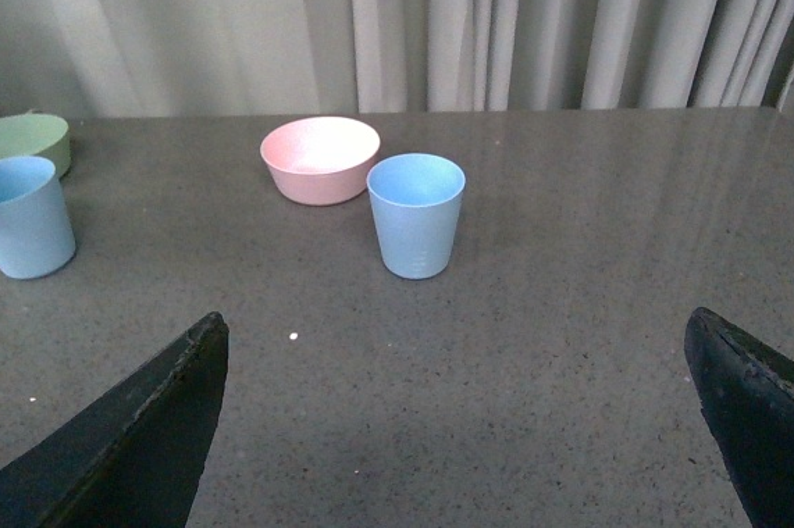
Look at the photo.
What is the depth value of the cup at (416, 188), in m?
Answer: 0.473 m
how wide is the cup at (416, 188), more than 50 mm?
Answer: Yep
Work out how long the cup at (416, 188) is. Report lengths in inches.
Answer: 4.1 in
